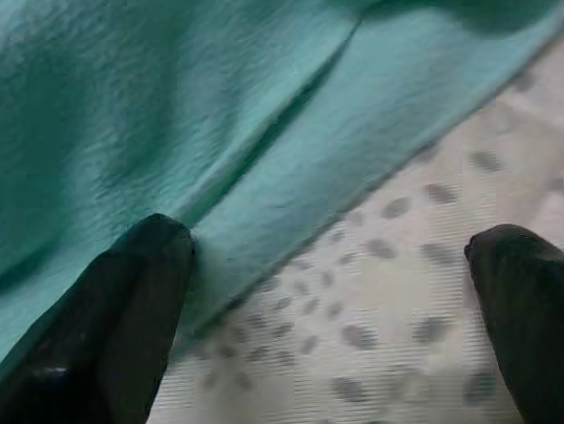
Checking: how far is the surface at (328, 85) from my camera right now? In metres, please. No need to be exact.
0.11 m
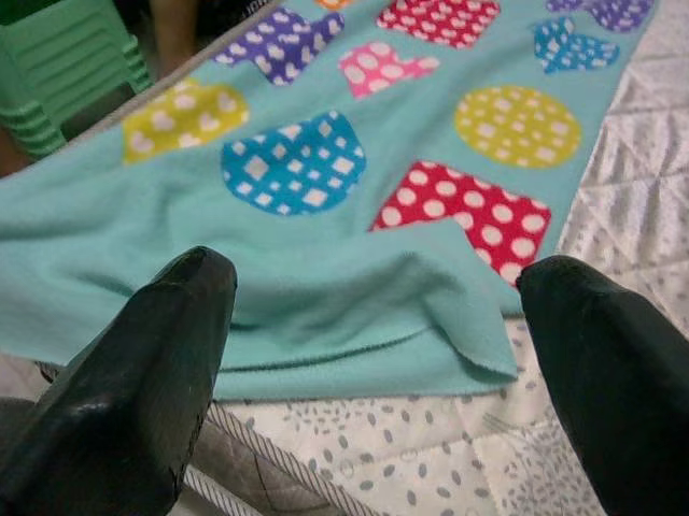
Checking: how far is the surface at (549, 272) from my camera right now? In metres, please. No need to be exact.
0.09 m
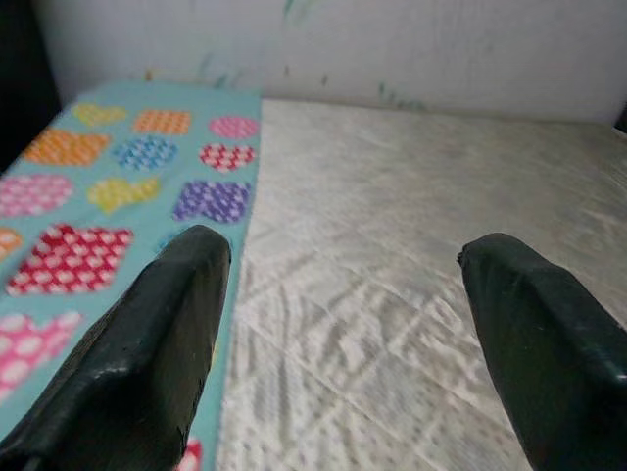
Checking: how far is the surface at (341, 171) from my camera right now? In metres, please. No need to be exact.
0.93 m
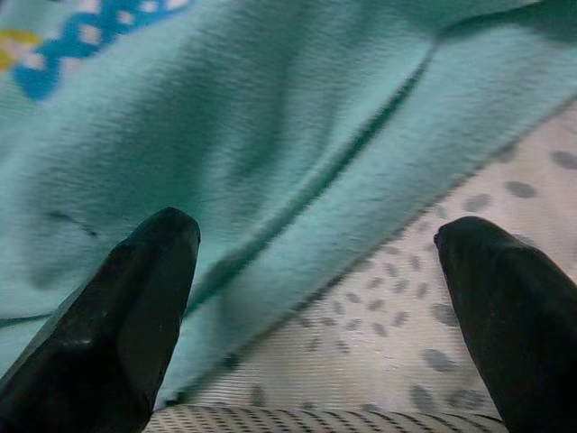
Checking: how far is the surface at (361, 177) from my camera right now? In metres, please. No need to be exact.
0.11 m
